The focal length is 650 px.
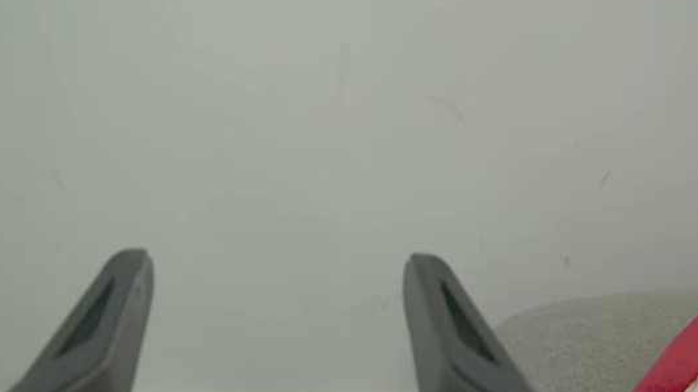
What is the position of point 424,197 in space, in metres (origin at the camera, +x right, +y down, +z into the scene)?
(0.077, 0.002, 0.700)

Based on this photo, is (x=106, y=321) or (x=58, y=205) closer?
(x=106, y=321)

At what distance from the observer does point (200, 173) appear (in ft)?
2.266

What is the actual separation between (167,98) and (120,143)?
7.5cm

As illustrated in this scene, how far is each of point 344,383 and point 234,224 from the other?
0.246m

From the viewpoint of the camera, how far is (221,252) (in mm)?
722

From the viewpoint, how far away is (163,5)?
632 millimetres

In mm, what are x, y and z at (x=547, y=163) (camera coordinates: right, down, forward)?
(201, -33, 688)

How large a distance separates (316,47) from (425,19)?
0.108 meters

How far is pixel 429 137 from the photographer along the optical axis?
0.678 metres

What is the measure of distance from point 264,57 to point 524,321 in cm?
35.8

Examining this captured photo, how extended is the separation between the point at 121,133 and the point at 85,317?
62.8 cm

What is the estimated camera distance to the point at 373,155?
0.684m

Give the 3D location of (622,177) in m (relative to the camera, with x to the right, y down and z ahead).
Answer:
(0.279, -0.018, 0.693)

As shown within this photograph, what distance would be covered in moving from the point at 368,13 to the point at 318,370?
0.419 meters

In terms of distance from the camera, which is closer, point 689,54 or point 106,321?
point 106,321

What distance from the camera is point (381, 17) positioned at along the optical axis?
63.7 centimetres

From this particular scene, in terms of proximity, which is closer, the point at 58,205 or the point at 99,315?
the point at 99,315

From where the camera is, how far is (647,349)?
40.7 centimetres

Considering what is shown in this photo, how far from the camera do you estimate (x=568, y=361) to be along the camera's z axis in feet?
1.368

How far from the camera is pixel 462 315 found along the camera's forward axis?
96 millimetres
